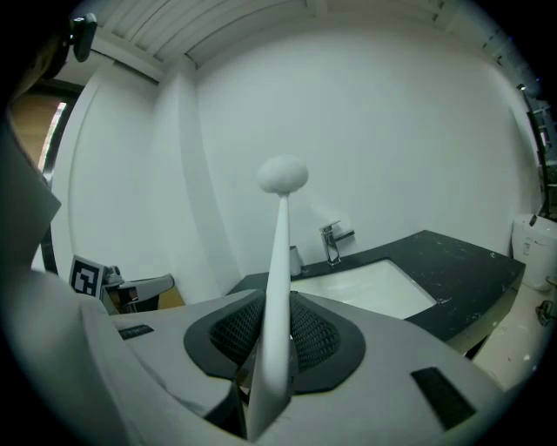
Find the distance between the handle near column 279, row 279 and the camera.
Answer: 0.112m
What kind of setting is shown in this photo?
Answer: A white-walled room with a sink and dark counter
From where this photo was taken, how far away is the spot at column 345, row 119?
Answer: 0.567m
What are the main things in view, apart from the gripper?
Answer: Faucet, sink, black countertop, white stick with a rounded tip
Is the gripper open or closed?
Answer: The gripper looks closed, with its fingers around a white handle.
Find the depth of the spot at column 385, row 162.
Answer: 0.544m
